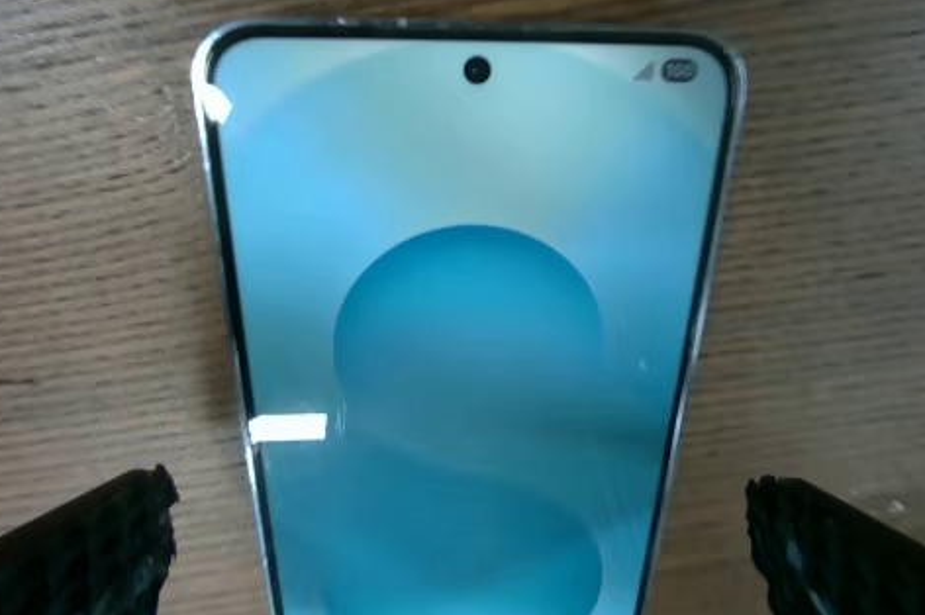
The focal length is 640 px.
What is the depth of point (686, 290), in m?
0.097
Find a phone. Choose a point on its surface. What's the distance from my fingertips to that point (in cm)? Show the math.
Where the fingertips would meet: at (466, 506), depth ≈ 9.5 cm
Phone: at (469, 171), depth ≈ 8.7 cm
Ahead = object depth - fingertip depth = 8.7 - 9.5 = -0.8 cm
Right of the fingertips ≈ 0.0 cm
Down from the fingertips ≈ -4.9 cm
Distance = √(ahead² + right² + down²) = √((-0.8)² + 0.0² + (-4.9)²) = 5.0 cm
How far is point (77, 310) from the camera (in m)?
0.100
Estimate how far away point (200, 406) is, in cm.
10.8
